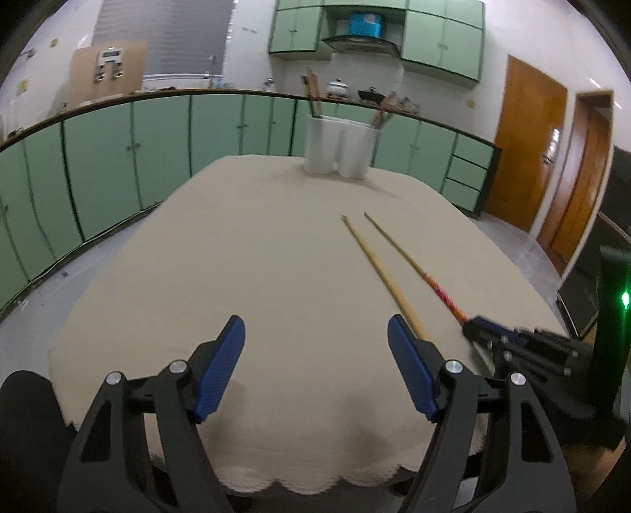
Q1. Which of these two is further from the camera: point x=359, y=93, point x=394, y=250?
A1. Farther: point x=359, y=93

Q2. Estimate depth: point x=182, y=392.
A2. Depth: 6.2 centimetres.

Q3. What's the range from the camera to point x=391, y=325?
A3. The camera is 11.3 centimetres from point x=391, y=325.

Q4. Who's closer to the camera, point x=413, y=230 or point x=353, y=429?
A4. Point x=353, y=429 is nearer.

